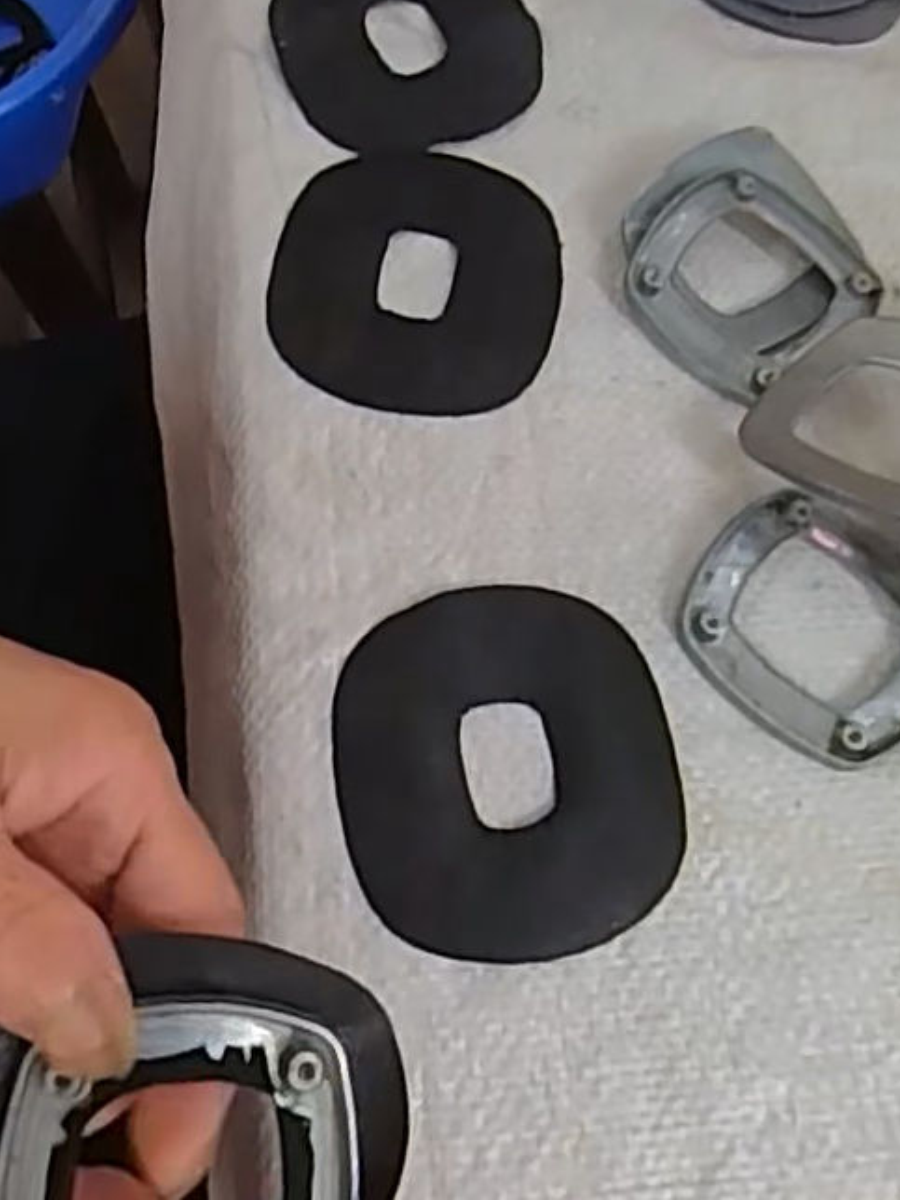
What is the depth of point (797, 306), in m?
0.300
